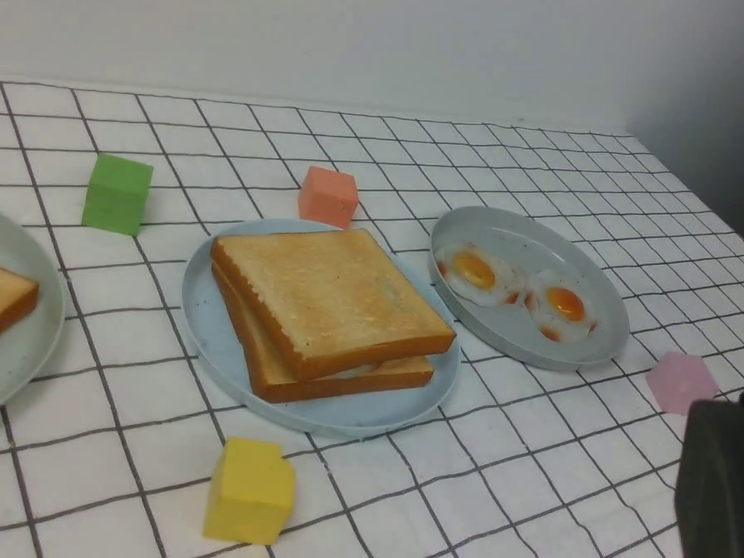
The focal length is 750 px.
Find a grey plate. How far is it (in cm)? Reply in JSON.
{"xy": [507, 234], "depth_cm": 69.4}
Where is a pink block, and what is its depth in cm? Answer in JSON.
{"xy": [681, 381], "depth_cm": 58.8}
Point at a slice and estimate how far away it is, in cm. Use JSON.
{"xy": [341, 309], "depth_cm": 45.6}
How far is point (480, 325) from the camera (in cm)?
55.9
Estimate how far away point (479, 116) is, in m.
0.86
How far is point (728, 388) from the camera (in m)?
0.66
